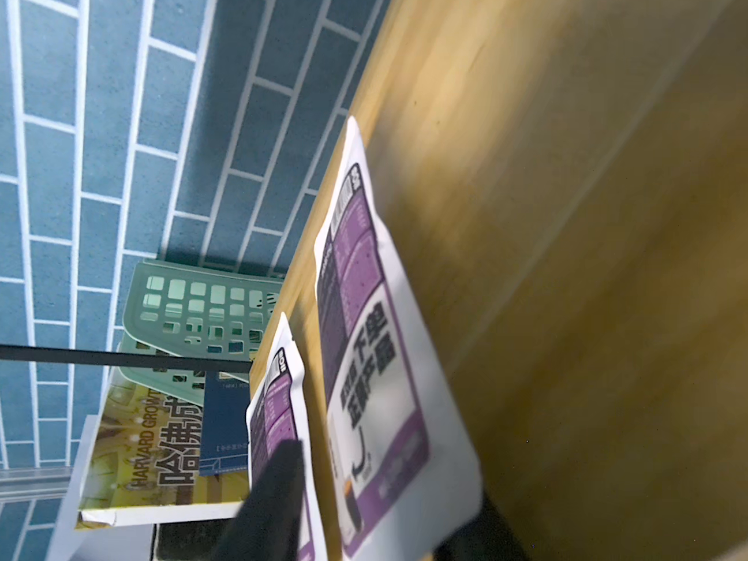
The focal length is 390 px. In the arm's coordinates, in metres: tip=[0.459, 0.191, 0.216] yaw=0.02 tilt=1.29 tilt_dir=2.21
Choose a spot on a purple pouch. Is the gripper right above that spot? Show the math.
Purple pouch: at (368, 370)
Where the gripper would land: (355, 450)
Gap right in the picture ≈ 0.005 m
Gap up in the picture ≈ 0.017 m
Picture right, in the arm's axes = (cos(yaw), sin(yaw)) = (cos(0.02), sin(0.02)) = (1.000, 0.020)
Picture up, in the arm's axes = (-sin(yaw), cos(yaw)) = (-0.020, 1.000)
Move = gap right · picture right + gap up · picture up = 0.005 · (1.000, 0.020) + 0.017 · (-0.020, 1.000) = (0.005, 0.017) m
Goal = tip + move = (0.459, 0.191) + (0.005, 0.017) = (0.464, 0.208) m
Length of the move = √(0.005² + 0.017²) = 0.018 m
Lined up (within 0.02 m)? 0.018 < 0.02, so yes
